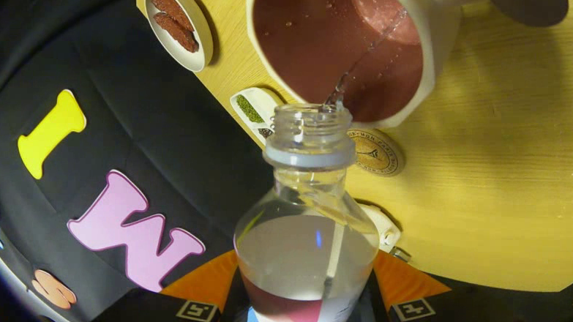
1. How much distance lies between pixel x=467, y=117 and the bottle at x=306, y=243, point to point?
19.3 cm.
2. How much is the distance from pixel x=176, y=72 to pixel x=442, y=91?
65.4 cm.
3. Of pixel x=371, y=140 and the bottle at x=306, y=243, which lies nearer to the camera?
The bottle at x=306, y=243.
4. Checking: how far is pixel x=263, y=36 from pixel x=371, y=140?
21.9 cm.
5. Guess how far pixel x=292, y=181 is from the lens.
8.4 cm.
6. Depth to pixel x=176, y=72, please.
58.8 cm.
